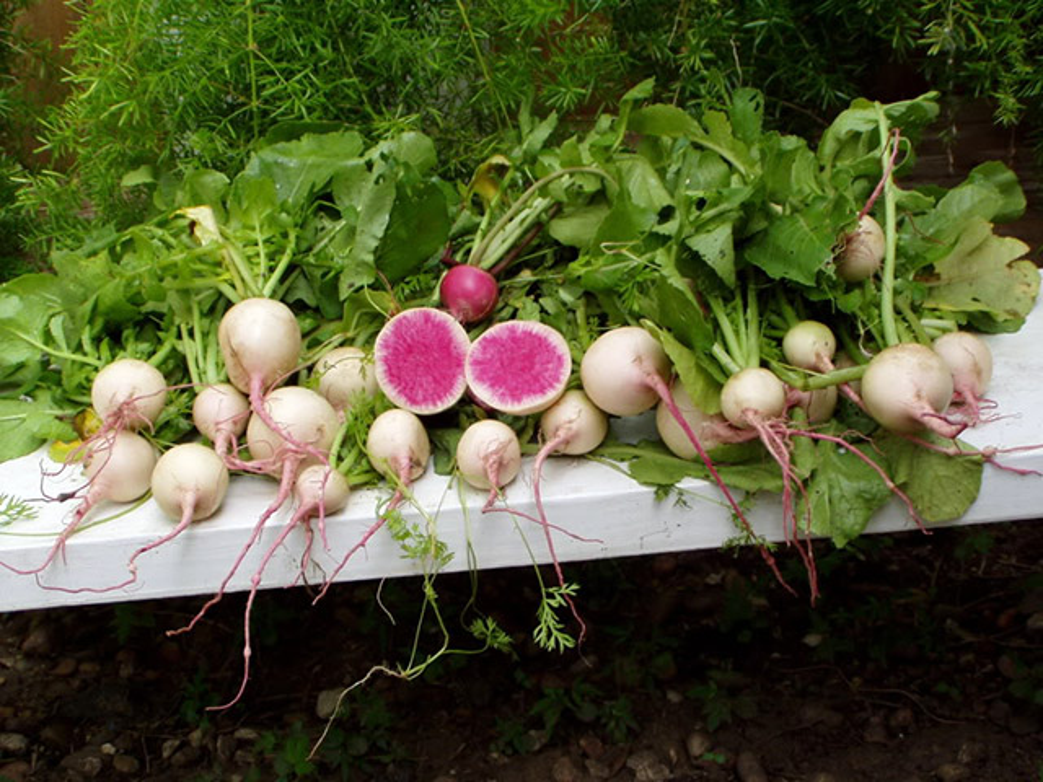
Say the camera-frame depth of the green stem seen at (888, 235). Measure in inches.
The green stem seen at (888, 235) sits about 33in away.

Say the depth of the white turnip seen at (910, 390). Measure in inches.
The white turnip seen at (910, 390) sits about 30in away.

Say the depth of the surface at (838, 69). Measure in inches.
The surface at (838, 69) sits about 43in away.

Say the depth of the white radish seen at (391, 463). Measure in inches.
The white radish seen at (391, 463) sits about 32in away.

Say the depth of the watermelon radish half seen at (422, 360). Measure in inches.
The watermelon radish half seen at (422, 360) sits about 34in away.

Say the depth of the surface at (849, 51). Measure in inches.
The surface at (849, 51) sits about 43in away.

